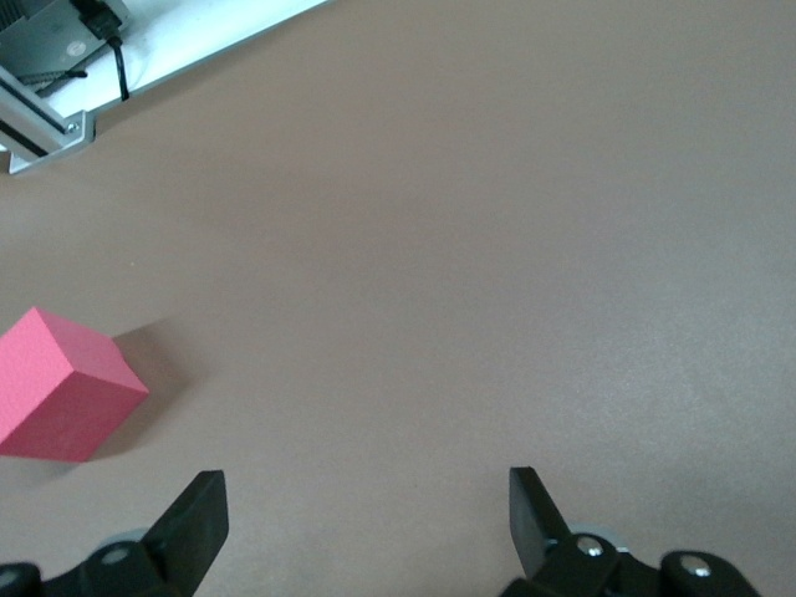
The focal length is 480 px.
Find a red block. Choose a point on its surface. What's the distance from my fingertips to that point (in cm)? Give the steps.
Where the fingertips would meet: at (369, 475), depth ≈ 16.4 cm
Red block: at (70, 388), depth ≈ 25.9 cm
Forward = object depth - fingertip depth = 25.9 - 16.4 = 9.5 cm
Right of the fingertips ≈ -16.9 cm
Down from the fingertips ≈ -1.2 cm
Distance = √(forward² + right² + down²) = √(9.5² + (-16.9)² + (-1.2)²) = 19.4 cm
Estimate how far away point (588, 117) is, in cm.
30.4
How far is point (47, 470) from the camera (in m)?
0.305
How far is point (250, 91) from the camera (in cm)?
40.0
